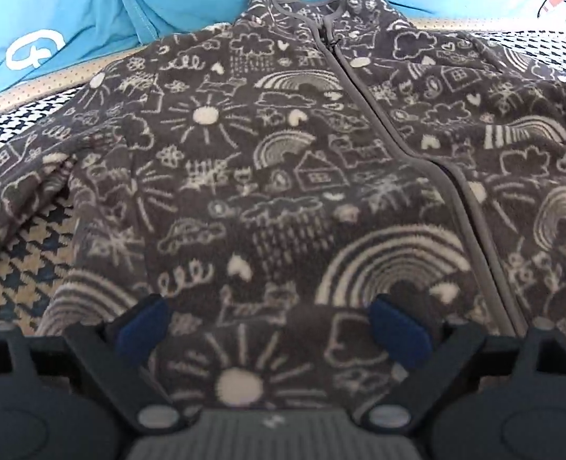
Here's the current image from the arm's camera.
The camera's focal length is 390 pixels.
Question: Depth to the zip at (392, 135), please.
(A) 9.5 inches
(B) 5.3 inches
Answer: (A)

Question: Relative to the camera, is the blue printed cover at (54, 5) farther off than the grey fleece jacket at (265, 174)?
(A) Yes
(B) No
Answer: (A)

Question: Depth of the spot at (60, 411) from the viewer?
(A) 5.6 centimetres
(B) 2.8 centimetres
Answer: (A)

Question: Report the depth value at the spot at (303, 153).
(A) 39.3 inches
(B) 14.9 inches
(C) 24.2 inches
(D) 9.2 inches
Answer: (D)

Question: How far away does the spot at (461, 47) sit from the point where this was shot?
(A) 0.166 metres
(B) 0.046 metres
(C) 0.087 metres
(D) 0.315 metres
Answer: (D)

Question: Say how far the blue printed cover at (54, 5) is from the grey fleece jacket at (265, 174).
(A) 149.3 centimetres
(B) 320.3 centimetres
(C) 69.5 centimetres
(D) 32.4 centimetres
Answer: (D)

